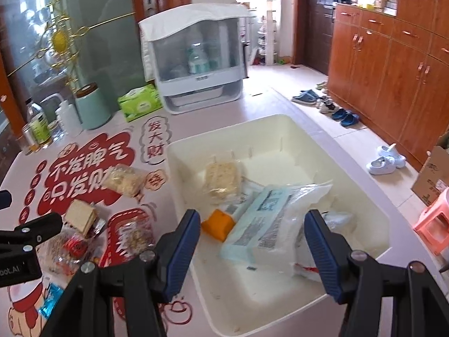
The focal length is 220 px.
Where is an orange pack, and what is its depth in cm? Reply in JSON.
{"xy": [218, 225], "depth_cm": 29.6}
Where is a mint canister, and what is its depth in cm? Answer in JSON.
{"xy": [92, 107], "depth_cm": 50.8}
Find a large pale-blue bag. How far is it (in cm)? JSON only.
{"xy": [272, 214], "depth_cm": 27.4}
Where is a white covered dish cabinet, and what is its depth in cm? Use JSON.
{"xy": [199, 56], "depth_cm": 50.2}
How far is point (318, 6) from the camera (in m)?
2.238
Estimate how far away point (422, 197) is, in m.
1.092
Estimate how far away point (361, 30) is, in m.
1.380
